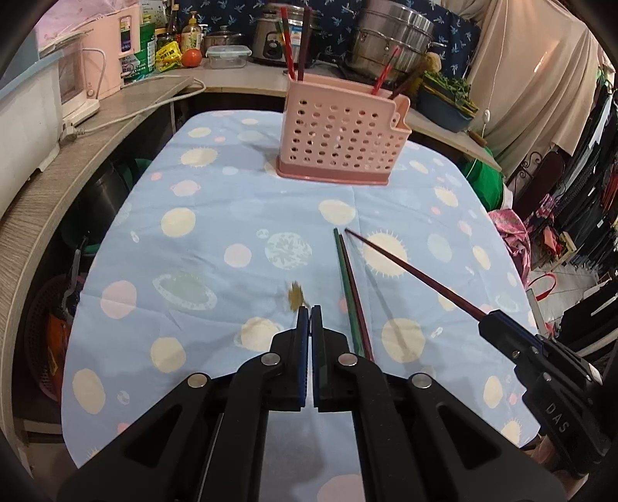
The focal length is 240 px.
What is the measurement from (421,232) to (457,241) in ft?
0.239

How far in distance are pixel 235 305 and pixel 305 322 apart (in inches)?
5.09

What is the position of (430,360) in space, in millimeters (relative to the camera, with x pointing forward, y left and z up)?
(214, -131, -120)

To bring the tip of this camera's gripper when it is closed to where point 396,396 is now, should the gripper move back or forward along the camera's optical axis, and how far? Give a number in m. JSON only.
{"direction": "back", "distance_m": 0.067}

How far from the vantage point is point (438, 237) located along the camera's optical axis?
324 mm

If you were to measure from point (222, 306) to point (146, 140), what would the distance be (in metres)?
0.592

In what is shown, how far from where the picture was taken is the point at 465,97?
1.784ft

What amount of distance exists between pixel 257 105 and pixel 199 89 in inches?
6.50

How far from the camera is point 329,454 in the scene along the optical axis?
0.147m

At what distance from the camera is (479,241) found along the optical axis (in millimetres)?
349

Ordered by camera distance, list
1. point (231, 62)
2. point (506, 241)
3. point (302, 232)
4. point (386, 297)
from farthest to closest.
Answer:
point (506, 241) > point (231, 62) > point (302, 232) > point (386, 297)

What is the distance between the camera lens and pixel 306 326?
0.103 metres

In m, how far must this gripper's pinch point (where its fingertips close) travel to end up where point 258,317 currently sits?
0.099

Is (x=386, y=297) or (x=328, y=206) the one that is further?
(x=328, y=206)

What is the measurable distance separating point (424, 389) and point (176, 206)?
0.309 meters

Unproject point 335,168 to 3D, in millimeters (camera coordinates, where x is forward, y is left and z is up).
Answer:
(332, -37, 120)

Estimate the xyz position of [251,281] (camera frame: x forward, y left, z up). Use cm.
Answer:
(23.2, 5.8, -3.1)

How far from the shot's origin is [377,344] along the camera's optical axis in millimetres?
217

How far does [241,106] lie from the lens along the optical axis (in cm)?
53.2

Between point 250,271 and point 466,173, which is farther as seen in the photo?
point 466,173

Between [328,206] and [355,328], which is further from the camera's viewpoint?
[328,206]

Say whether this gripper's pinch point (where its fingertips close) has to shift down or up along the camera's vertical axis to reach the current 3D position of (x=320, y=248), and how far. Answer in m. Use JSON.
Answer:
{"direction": "up", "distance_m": 0.037}

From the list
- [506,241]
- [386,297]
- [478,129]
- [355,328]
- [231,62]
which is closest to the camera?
[355,328]

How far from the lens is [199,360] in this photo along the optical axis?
6.93 inches

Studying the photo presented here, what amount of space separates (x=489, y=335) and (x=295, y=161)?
306 millimetres

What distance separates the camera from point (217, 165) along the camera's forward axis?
0.327 metres

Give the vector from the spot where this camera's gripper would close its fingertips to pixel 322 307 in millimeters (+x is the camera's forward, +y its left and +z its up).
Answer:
(101, -12, -22)
